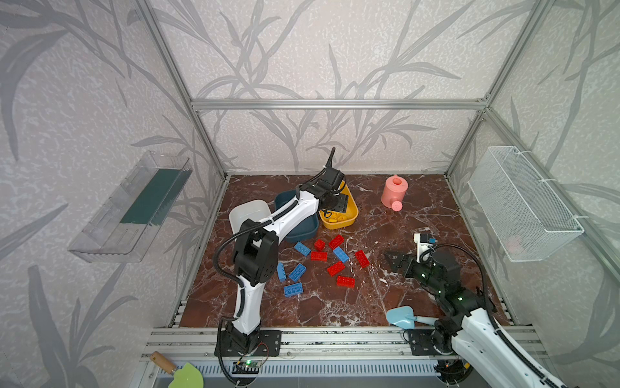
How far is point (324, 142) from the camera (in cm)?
113.7
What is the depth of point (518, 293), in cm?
83.7
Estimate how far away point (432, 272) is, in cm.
65.8
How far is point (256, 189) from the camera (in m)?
1.171
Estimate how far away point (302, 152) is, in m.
1.178
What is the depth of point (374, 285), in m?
0.873
